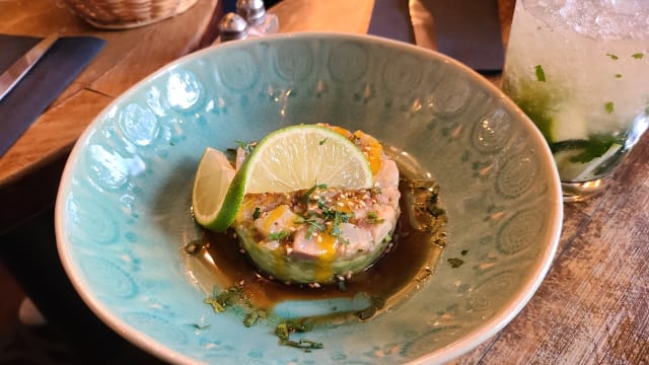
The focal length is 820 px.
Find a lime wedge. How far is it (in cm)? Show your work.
Position in the image: (277, 171)
Opposite edges: (192, 198), (358, 149)
Span in the image = sqrt((358 - 192)^2 + (198 - 149)^2) = 173 px
Physical span ≈ 7.3 cm
Distance from the camera = focal length * physical span / span in the image = 820 * 7.3 / 173 = 34.6 cm
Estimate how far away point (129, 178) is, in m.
0.345
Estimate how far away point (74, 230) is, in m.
0.305
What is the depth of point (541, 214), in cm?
30.4
